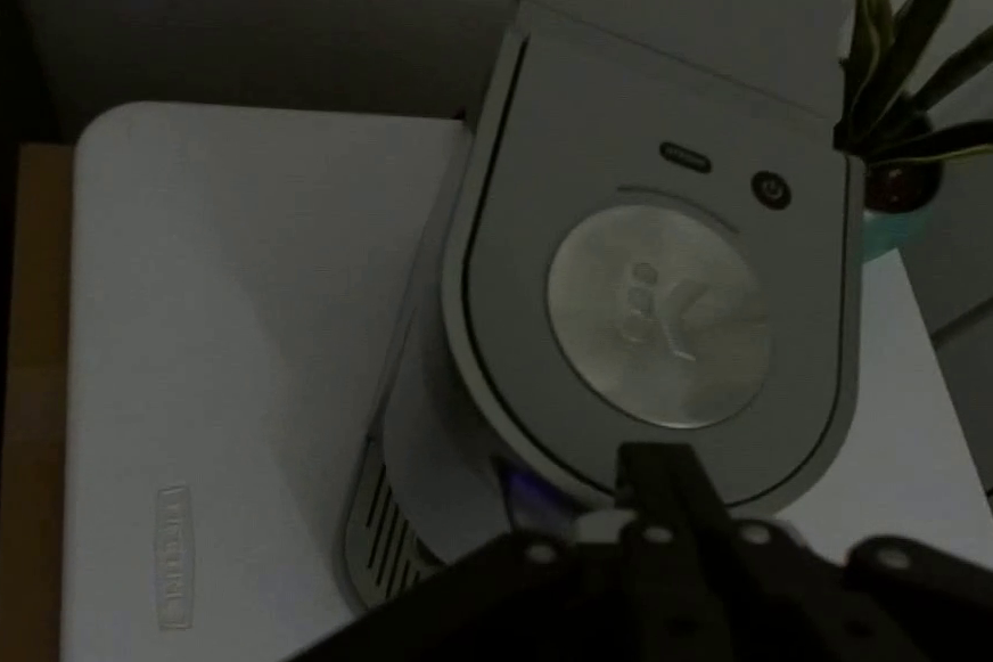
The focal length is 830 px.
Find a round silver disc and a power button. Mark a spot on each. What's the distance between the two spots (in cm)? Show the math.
Round silver disc: pixel (663, 316), depth ≈ 21.0 cm
Power button: pixel (770, 189), depth ≈ 23.5 cm
Gap in the image plane ≈ 5.2 cm
Depth gap = 23.5 − 21.0 = 2.5 cm
Distance = √(gap in the image plane² + depth gap²) = √(5.2² + 2.5²) = 5.8 cm
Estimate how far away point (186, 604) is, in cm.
43.4
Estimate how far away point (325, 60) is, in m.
0.738
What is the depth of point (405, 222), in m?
0.557
